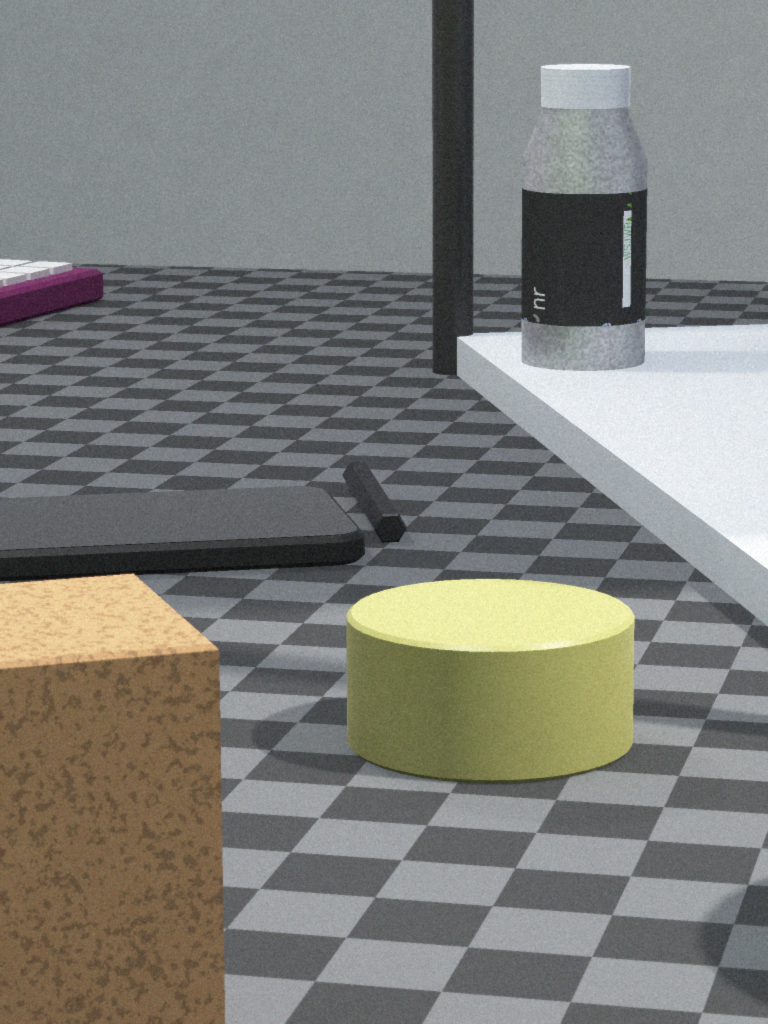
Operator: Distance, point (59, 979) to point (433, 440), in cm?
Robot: Approx. 55.5 centimetres.
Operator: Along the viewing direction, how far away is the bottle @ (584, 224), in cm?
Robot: Approx. 100.4 centimetres.
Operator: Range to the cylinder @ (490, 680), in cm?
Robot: Approx. 59.7 centimetres.
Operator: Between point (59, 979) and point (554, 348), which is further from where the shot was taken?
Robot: Point (554, 348).
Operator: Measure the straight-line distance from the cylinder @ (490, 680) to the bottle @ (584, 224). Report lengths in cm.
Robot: Approx. 42.9 centimetres.
